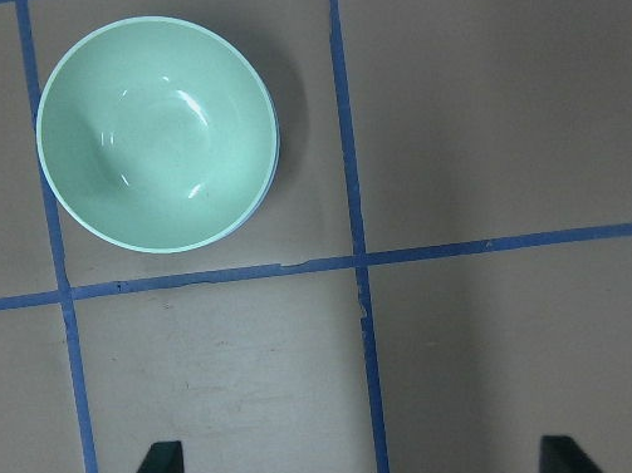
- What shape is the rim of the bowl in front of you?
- Round, like a circle.
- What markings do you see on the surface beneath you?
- The surface is marked with blue lines that cross to form a grid.
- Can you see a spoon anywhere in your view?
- No, there isn't one.
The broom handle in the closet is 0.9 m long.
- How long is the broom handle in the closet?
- The broom handle in the closet is 0.9 m long.
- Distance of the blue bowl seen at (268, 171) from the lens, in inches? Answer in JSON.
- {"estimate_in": 15.3}
